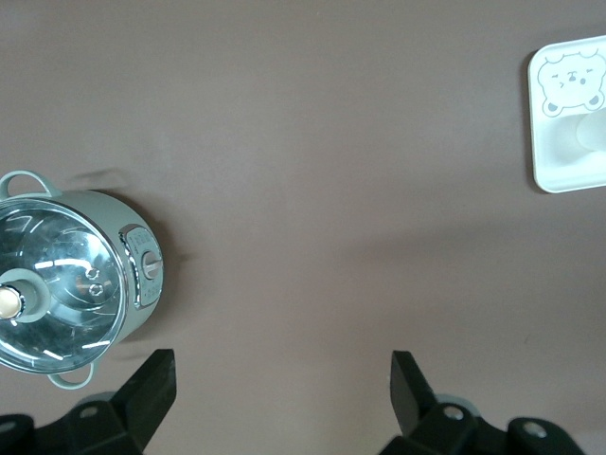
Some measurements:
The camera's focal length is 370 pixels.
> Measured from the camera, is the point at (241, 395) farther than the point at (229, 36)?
yes
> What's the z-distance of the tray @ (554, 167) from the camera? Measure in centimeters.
57.3 centimeters
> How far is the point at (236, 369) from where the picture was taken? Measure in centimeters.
63.7 centimeters
